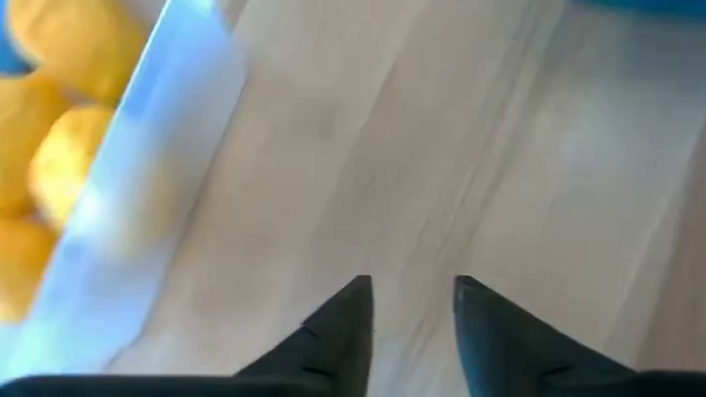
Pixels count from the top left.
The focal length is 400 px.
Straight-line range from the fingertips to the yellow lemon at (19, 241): 17cm.
